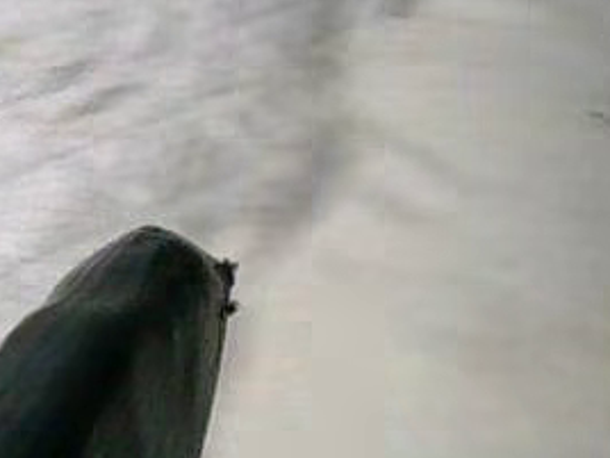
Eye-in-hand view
Operator: What's the z-distance of the spot at pixel (422, 290) from the camera? [m]
Robot: 0.375
Operator: What's the z-distance of the spot at pixel (205, 345) from the camera? [m]
Robot: 0.100
Operator: What's the z-distance of the pillow @ (570, 361) from the camera? [m]
Robot: 0.327
Operator: What's the z-distance of the spot at pixel (92, 367) from the camera? [m]
Robot: 0.074
Operator: What's the z-distance of the spot at pixel (576, 176) from the camera? [m]
Robot: 0.401
Operator: What's the z-distance of the spot at pixel (501, 251) from the camera? [m]
Robot: 0.376
Operator: What is the distance between the camera and the spot at pixel (69, 142)? [m]
Robot: 0.746
Operator: Estimate the real-world distance between the spot at pixel (351, 226) and the pillow @ (570, 361). [m]
Robot: 0.134
